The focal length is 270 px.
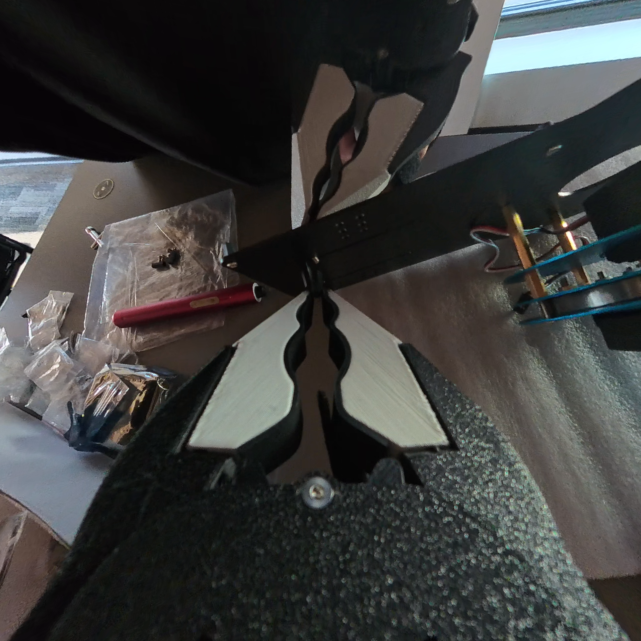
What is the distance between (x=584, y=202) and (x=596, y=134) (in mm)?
57

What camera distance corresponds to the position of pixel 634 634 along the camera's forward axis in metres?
0.146

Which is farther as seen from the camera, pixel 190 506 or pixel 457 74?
pixel 457 74

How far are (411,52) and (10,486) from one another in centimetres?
35.2

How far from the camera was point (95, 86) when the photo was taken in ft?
0.537

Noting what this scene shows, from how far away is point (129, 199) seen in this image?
36.3 centimetres

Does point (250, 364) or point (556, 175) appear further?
point (556, 175)

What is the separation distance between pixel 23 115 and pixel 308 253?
193 millimetres

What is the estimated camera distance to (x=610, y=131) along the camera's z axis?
0.362 feet

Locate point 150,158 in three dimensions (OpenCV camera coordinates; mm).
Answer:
(-240, -229, 379)

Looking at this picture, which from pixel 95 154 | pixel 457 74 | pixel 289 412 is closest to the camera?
pixel 289 412

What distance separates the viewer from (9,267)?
61.28 inches

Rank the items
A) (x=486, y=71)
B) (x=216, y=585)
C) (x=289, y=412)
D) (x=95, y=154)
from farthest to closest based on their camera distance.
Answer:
(x=486, y=71) → (x=95, y=154) → (x=289, y=412) → (x=216, y=585)

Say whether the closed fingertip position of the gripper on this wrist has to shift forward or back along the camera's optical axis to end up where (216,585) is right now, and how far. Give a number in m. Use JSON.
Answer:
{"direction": "back", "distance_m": 0.112}

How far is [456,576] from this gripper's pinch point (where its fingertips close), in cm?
12.5

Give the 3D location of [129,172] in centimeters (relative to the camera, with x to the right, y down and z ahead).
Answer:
(-27.0, -20.9, 38.1)

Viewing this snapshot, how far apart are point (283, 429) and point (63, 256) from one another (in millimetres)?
455

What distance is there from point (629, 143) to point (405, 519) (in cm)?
18.8

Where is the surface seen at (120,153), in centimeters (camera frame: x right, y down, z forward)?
(-20.8, -17.3, 27.8)

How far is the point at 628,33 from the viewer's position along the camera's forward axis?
113.6 centimetres

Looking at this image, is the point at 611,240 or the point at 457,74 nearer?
the point at 611,240

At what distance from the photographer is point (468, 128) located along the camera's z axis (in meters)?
1.169

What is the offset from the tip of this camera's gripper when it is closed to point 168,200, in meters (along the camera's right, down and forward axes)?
(-0.194, -0.139, 0.192)

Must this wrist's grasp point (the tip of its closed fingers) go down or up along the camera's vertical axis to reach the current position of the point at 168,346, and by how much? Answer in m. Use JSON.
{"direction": "down", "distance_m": 0.042}

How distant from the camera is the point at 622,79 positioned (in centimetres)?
107.9

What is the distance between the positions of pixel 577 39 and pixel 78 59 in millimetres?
1977

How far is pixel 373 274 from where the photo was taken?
222 mm
